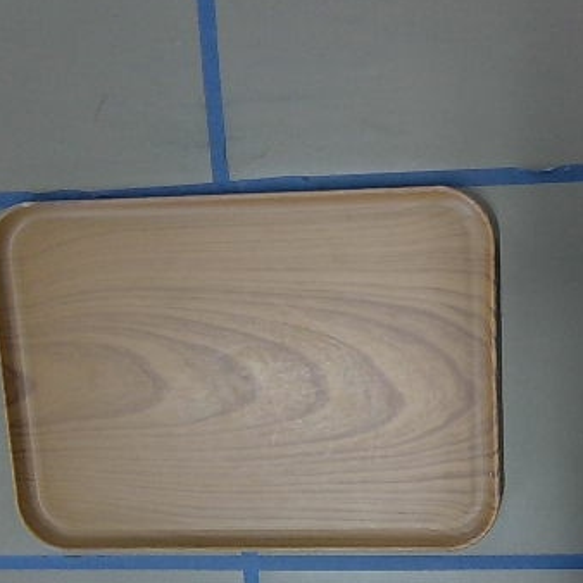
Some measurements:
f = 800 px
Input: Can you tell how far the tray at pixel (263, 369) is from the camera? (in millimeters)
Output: Looks like 493 mm.
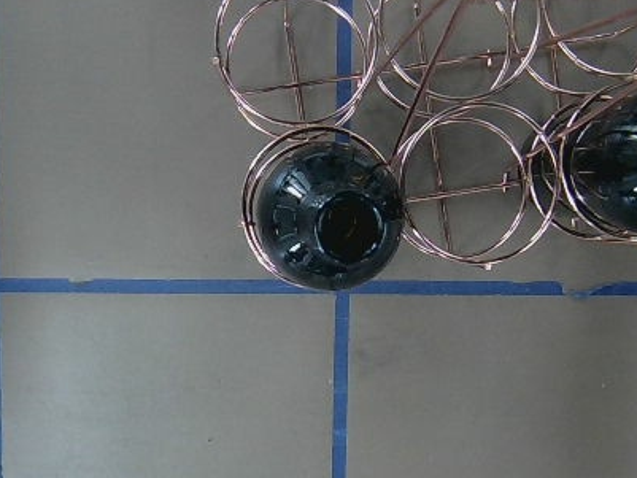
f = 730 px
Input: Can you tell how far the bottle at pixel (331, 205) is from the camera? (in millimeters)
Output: Looks like 252 mm.
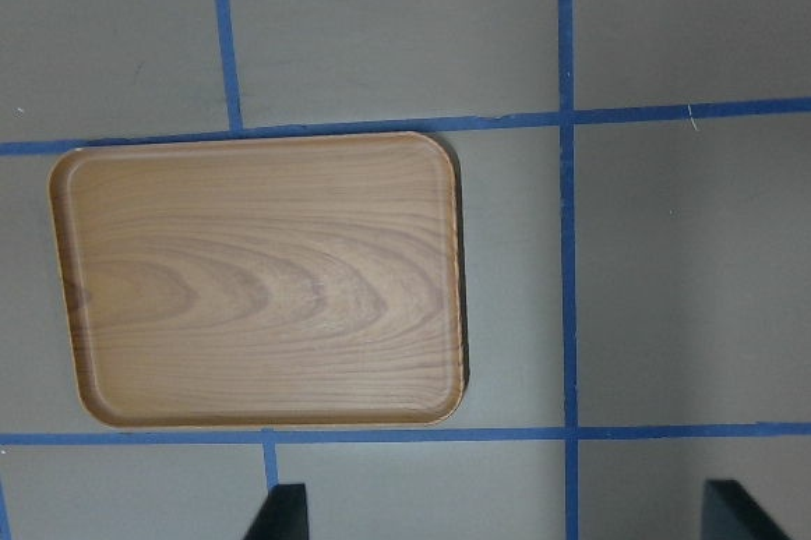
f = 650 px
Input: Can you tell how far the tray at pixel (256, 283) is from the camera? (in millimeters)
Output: Looks like 496 mm.
